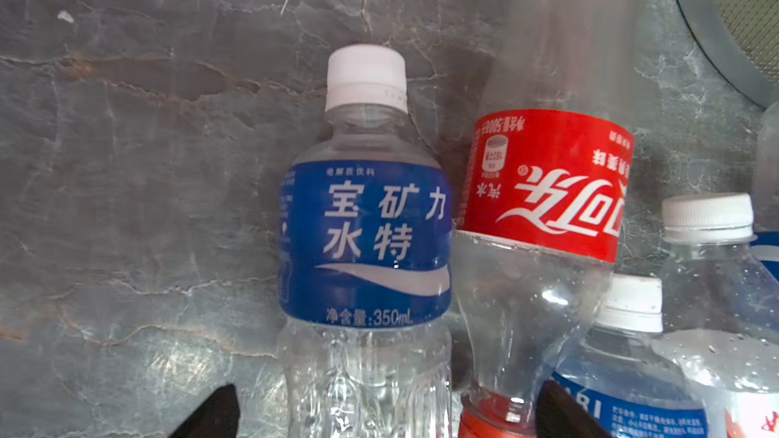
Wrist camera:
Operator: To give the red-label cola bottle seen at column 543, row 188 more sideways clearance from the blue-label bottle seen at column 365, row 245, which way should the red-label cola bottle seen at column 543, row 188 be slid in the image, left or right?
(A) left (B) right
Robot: (B) right
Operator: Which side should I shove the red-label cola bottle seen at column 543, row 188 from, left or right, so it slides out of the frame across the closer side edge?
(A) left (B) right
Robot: (A) left
